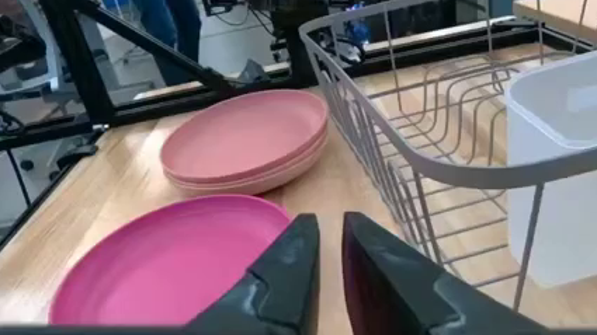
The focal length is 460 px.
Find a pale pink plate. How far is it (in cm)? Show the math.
Position in the image: (256, 128)
Opposite edges: (163, 163), (325, 110)
Apparent span = √((325 - 163)² + (163 - 110)²) = 170 px
Actual span ≈ 19.6 cm
Distance from the camera = focal length × actual span / apparent span = 460 × 19.6 / 170 = 53.0 cm
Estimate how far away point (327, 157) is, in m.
0.520
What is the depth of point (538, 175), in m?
0.165
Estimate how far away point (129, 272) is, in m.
0.392
